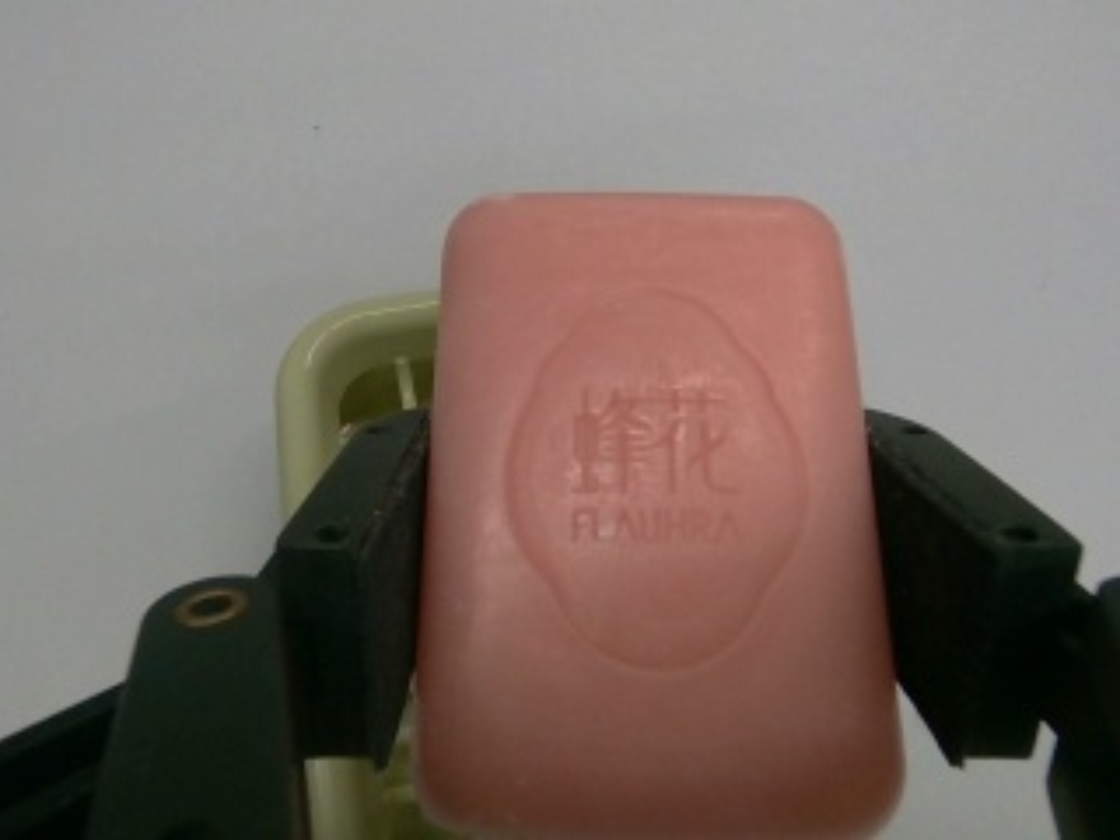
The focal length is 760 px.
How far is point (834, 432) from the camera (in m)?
0.083
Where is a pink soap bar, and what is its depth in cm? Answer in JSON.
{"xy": [656, 691], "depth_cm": 7.5}
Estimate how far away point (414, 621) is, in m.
0.082
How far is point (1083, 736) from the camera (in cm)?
6.5
